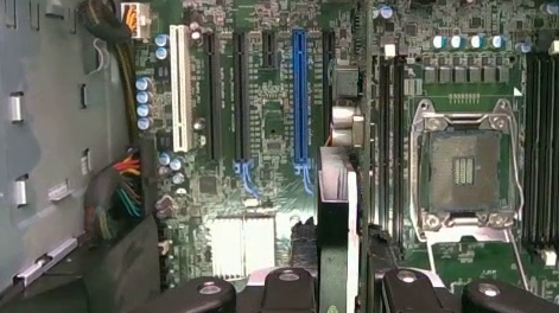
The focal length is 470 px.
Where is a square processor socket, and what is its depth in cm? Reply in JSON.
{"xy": [462, 160], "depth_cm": 33.2}
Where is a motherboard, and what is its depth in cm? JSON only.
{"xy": [255, 78], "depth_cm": 32.8}
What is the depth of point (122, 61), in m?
0.315
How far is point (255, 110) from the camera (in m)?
0.329
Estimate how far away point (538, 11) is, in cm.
32.7
